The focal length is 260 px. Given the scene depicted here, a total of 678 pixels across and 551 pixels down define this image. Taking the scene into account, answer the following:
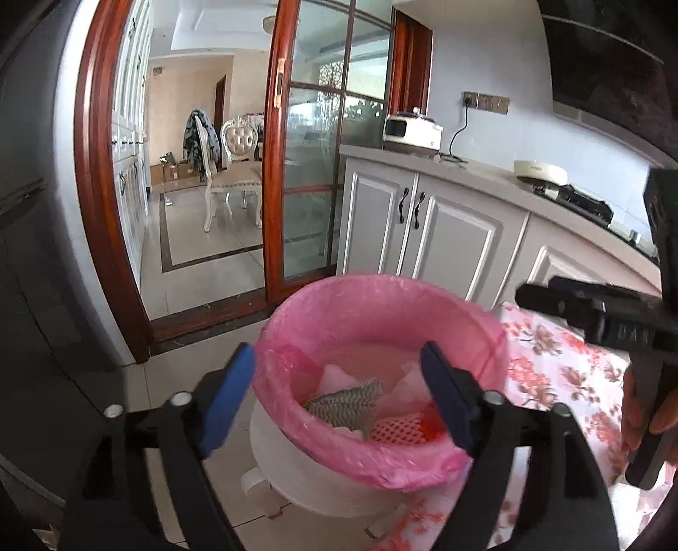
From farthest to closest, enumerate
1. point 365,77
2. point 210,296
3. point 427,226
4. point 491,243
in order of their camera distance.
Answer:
point 210,296 > point 365,77 > point 427,226 > point 491,243

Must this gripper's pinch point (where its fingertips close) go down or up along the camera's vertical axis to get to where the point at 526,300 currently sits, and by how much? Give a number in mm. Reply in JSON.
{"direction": "up", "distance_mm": 21}

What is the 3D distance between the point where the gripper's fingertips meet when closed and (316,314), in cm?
17.9

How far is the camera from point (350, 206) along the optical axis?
1095mm

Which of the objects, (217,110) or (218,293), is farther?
(217,110)

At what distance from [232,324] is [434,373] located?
1243 millimetres

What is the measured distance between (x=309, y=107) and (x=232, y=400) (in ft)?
3.988

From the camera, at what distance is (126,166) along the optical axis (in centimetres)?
113.2

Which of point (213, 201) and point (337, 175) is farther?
point (213, 201)

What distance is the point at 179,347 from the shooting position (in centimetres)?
99.8

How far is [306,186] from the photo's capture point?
1.186m

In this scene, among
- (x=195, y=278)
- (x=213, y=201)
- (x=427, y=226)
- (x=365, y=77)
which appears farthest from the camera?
(x=213, y=201)

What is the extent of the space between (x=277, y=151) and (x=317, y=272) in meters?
0.702

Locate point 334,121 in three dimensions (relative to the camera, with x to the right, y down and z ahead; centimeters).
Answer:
(-2.1, -76.0, 109.9)

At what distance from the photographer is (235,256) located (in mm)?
1784

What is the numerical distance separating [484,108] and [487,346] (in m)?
1.260

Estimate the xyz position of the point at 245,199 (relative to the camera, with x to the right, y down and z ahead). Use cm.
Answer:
(-106.1, -91.1, 277.8)

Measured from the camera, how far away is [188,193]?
3305 mm

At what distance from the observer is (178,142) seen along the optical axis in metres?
3.797

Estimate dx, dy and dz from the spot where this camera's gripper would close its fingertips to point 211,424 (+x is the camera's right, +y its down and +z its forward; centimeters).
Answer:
(-3.8, 0.9, -6.7)

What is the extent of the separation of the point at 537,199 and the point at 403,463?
636mm

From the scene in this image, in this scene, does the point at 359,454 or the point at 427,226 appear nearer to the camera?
the point at 359,454

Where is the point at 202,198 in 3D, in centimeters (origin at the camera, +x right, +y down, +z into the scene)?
(-182.3, -107.5, 305.3)

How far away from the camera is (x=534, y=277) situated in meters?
0.551

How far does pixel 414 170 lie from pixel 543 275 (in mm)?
508

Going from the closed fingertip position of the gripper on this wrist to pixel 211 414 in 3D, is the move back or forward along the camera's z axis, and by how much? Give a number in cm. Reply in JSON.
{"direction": "back", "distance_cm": 6.5}

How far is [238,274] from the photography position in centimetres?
157.5
